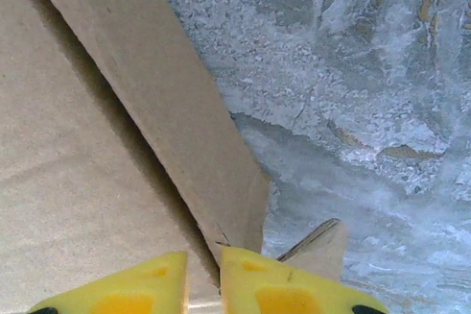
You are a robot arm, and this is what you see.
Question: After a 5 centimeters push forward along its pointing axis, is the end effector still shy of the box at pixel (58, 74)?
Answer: Nope

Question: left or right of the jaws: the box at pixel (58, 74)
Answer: Left

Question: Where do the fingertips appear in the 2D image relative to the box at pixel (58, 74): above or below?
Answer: Below

